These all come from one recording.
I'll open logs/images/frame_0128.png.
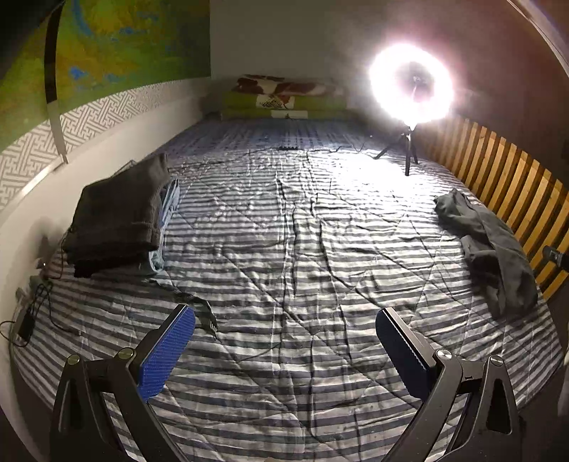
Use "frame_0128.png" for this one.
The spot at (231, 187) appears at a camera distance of 0.61 m.
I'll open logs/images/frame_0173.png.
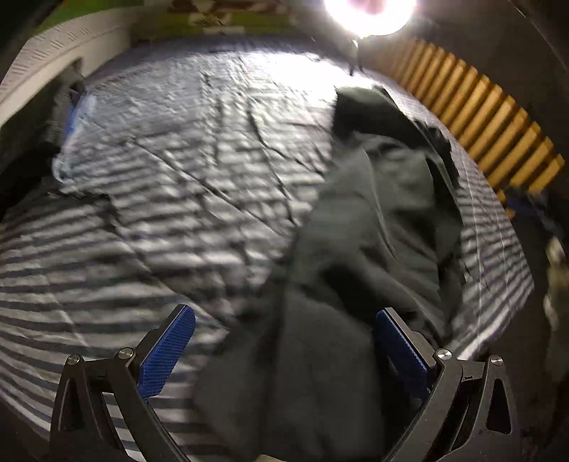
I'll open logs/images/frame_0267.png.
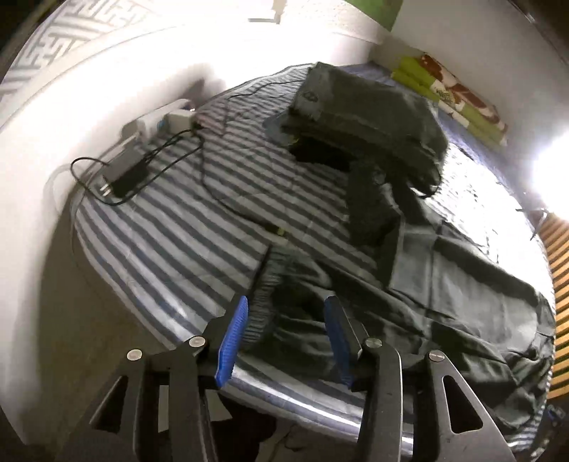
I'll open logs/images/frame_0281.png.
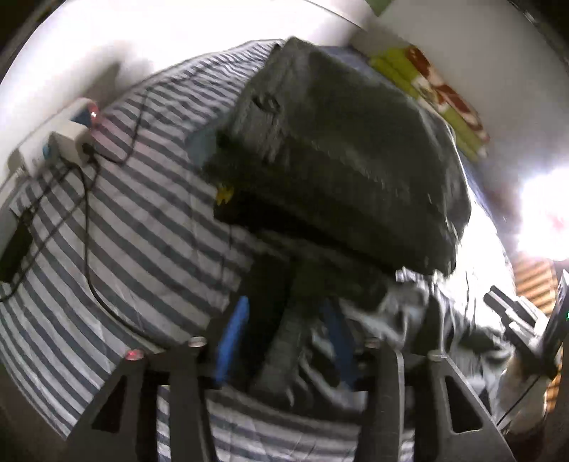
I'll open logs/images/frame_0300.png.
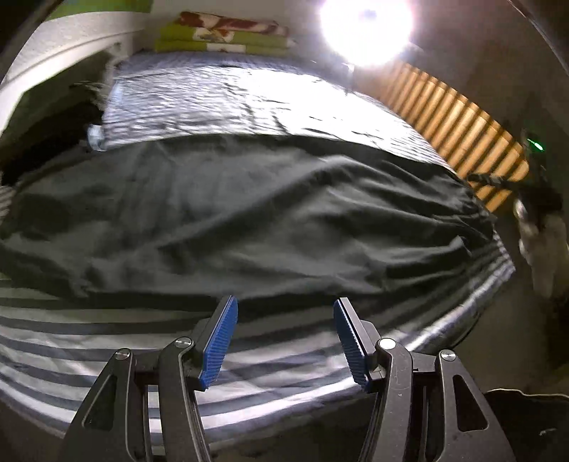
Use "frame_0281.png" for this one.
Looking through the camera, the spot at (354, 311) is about 0.21 m away.
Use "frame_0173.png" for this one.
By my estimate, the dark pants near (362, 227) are 0.17 m from the camera.
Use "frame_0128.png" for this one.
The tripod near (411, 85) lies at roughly 0.55 m from the camera.
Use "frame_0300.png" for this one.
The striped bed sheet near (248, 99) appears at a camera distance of 0.40 m.
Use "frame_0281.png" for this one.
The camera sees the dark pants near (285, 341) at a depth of 0.17 m.
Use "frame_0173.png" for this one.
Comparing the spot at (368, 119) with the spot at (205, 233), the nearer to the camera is the spot at (205, 233).
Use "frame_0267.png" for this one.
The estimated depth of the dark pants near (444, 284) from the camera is 0.27 m.
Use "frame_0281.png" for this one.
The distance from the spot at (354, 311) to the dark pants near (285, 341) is 0.08 m.
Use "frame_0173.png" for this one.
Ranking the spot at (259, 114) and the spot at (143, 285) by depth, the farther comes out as the spot at (259, 114).
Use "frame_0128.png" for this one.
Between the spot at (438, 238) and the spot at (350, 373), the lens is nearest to the spot at (350, 373).
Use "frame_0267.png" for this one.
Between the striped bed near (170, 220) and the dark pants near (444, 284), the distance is 0.41 m.
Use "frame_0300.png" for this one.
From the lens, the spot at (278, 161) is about 0.28 m away.
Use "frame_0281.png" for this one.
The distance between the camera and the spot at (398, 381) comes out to 0.05 m.
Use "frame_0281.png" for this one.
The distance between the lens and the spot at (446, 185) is 0.17 m.
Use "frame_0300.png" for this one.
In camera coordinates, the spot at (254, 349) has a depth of 0.15 m.
